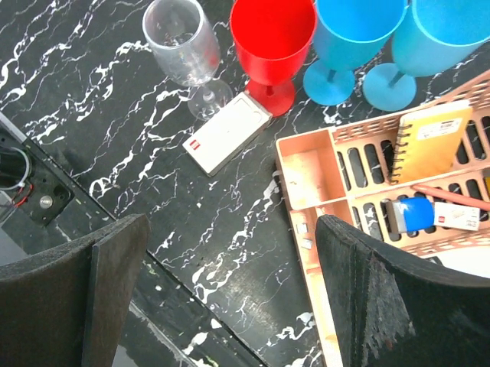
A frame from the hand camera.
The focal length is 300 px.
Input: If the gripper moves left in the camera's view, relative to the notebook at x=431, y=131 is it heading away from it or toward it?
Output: Away from it.
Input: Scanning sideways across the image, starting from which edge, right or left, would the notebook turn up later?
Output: Left.
